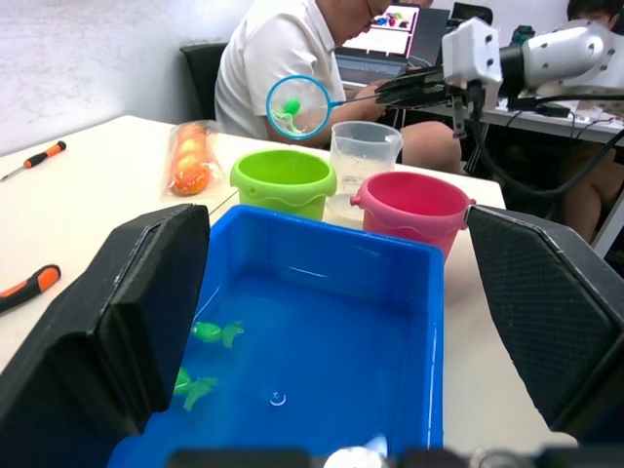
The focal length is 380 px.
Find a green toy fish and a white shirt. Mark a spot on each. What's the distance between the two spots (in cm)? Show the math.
Green toy fish: at (209, 331), depth ≈ 29.2 cm
White shirt: at (283, 39), depth ≈ 84.9 cm
Offset across the image ≈ 50.6 cm
Depth offset = 84.9 - 29.2 = 55.7 cm
Distance = √(offset across the image² + depth offset²) = √(50.6² + 55.7²) = 75.3 cm
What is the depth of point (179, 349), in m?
0.076
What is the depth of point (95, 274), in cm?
6.1
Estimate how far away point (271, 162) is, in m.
0.445
